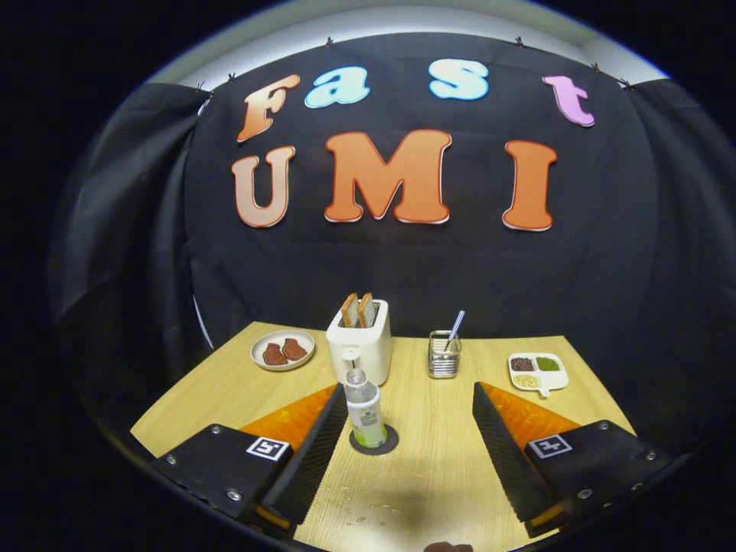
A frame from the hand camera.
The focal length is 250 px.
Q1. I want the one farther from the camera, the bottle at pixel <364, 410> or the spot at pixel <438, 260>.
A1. The spot at pixel <438, 260>

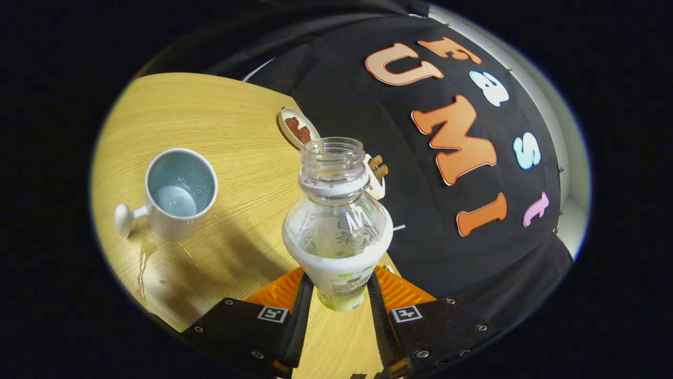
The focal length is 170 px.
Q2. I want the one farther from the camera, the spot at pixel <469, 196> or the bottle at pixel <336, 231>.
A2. The spot at pixel <469, 196>

